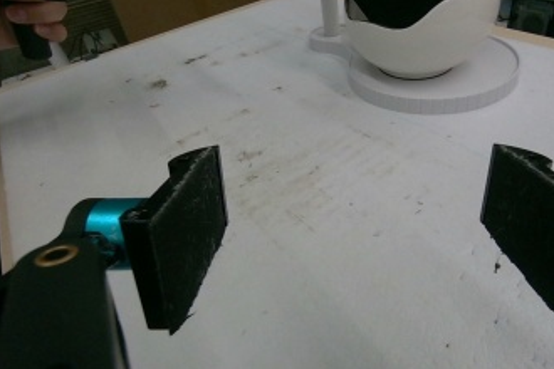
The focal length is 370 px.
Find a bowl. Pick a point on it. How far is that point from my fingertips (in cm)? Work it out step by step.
Where the fingertips would meet: pixel (354, 208), depth ≈ 11.2 cm
Bowl: pixel (415, 51), depth ≈ 29.9 cm
Ahead = object depth - fingertip depth = 29.9 - 11.2 = 18.7 cm
Right of the fingertips ≈ 6.5 cm
Down from the fingertips ≈ -11.9 cm
Total distance = √(ahead² + right² + down²) = √(18.7² + 6.5² + (-11.9)²) = 23.1 cm
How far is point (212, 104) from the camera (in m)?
0.377
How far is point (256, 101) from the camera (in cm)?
37.2
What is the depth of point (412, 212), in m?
0.233
